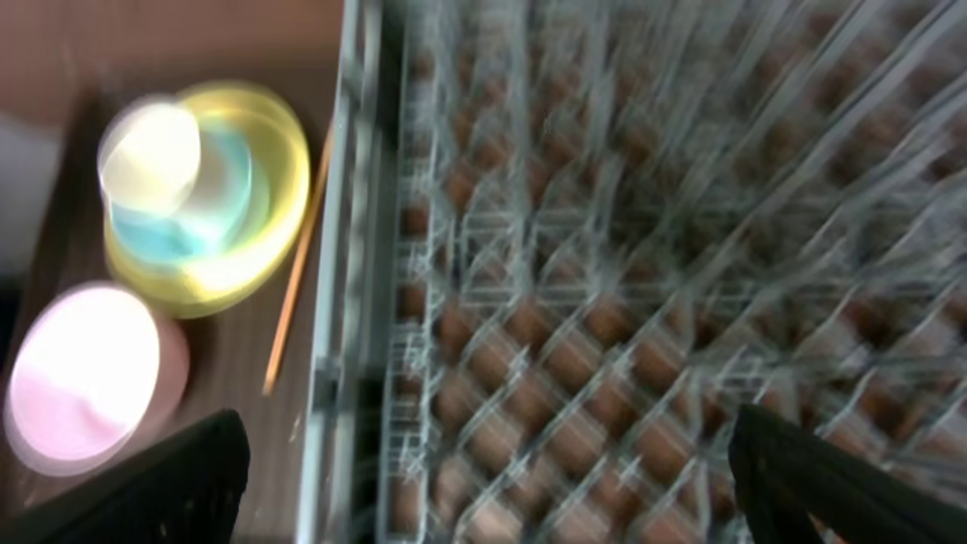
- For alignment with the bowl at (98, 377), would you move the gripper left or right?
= left
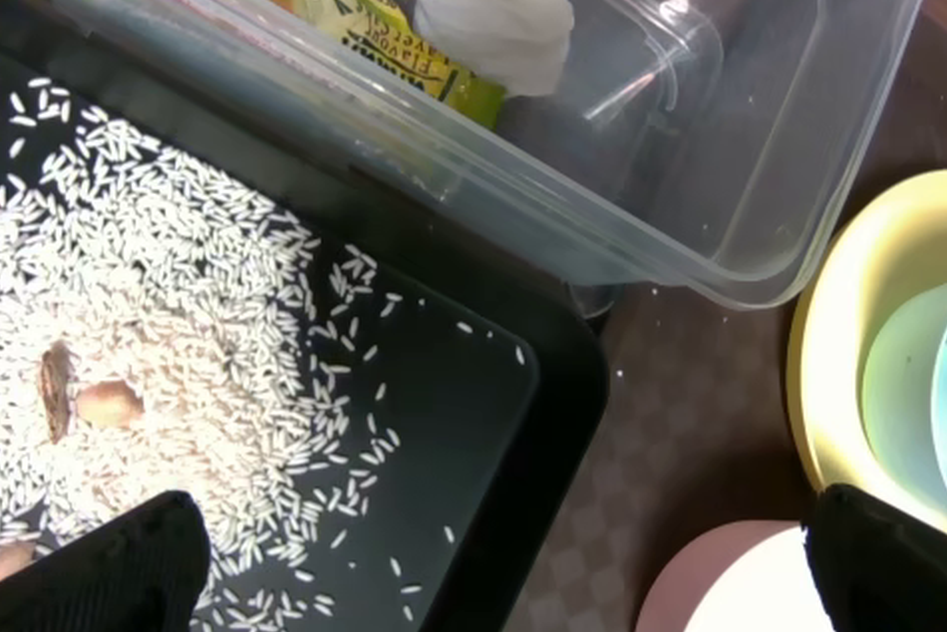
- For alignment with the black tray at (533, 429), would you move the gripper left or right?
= right
